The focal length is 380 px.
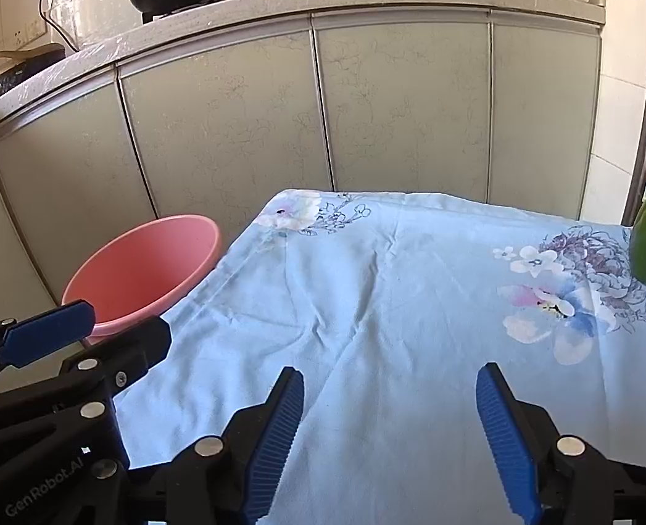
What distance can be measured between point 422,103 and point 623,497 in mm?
820

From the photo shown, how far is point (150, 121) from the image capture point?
67.3cm

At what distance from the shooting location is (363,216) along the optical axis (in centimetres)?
42.7

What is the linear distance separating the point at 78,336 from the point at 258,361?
14.8 centimetres

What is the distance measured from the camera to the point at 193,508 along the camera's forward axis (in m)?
0.060

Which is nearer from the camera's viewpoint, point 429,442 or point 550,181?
point 429,442

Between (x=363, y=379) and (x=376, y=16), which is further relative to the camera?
(x=376, y=16)

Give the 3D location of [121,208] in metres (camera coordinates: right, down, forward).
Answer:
(-0.449, -0.120, 0.752)

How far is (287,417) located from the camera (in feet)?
0.346

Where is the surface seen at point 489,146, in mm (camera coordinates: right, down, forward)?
(396, -289, 834)

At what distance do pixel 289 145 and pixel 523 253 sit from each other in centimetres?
55.4

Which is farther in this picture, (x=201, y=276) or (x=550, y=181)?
(x=550, y=181)

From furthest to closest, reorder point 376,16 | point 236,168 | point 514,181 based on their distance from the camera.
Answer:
point 514,181, point 236,168, point 376,16

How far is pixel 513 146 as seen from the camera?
840 millimetres

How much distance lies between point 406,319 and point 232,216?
1.991ft

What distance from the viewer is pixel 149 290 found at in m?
0.534

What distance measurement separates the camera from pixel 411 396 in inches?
9.22

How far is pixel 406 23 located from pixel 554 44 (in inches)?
15.76

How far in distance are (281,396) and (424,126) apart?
794mm

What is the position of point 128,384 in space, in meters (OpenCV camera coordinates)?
(-0.070, 0.041, 0.117)

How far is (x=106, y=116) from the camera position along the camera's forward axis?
0.642 m

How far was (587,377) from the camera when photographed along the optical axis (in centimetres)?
21.0

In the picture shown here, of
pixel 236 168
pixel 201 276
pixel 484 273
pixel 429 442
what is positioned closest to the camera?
pixel 429 442
